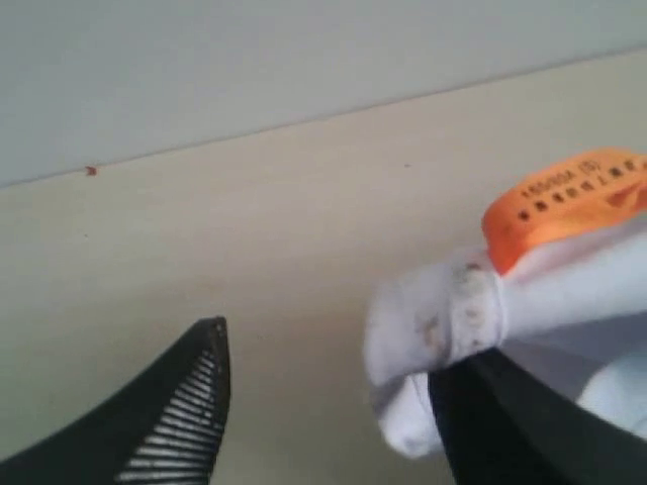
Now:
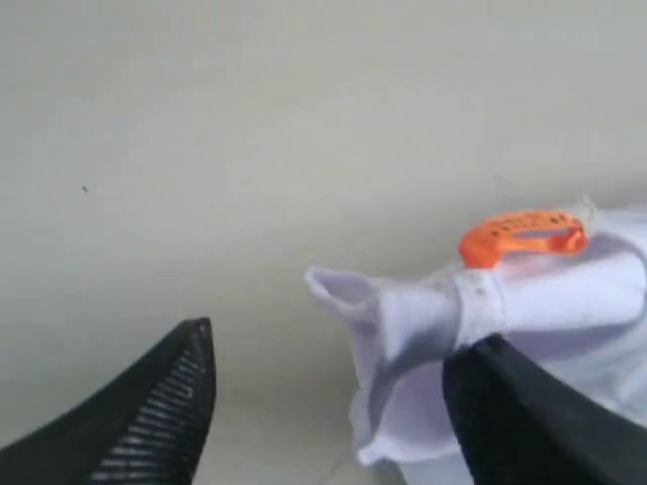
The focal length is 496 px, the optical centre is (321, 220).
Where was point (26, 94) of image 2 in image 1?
[34, 360]
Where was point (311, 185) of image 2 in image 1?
out of view
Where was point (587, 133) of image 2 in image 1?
out of view
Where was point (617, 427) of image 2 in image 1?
on the gripper
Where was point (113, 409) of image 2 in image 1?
on the gripper
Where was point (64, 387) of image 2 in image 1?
out of view
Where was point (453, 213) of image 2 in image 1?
out of view
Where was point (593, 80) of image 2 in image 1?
out of view
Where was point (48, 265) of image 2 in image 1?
out of view
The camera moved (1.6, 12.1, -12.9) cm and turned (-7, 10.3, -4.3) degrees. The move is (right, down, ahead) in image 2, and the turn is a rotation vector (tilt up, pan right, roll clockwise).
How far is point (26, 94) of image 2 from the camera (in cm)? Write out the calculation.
In image 1: (34, 360)
Lens distortion: small
With the camera's turn undone = (34, 360) rotated by (7, -10.3, 4.3) degrees = (-99, 283)
Parallax in y = 283 - 94 = 189 px
Pixels from centre = 283 - 220 = 63 px
Depth = (focal length * move down - pixels from centre * move ahead) / parallax = (496 * 12.1 - 63 * (-12.9)) / 189 = (6001.6 - (-812.7)) / 189 = 6814.3 / 189 = 36.1 cm
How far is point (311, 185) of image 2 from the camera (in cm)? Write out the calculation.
In image 1: out of view, so can't triangulate
Estimated depth: about 33.9 cm
